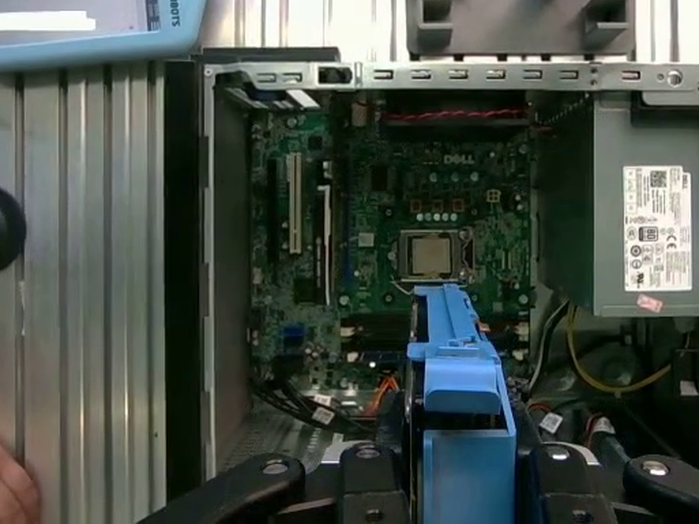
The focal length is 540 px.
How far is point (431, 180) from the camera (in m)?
0.470
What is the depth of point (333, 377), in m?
0.469
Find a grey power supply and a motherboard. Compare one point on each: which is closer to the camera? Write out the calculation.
Grey power supply: pixel (638, 212), depth: about 33.4 cm
Motherboard: pixel (420, 224), depth: about 47.0 cm
Depths: 33.4 < 47.0
Closer to the camera: grey power supply
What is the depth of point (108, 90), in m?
0.486
